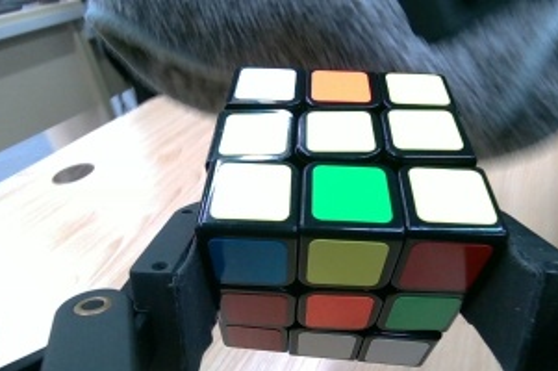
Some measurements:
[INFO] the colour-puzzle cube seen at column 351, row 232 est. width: 6 cm
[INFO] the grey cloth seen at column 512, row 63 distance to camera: 14 cm
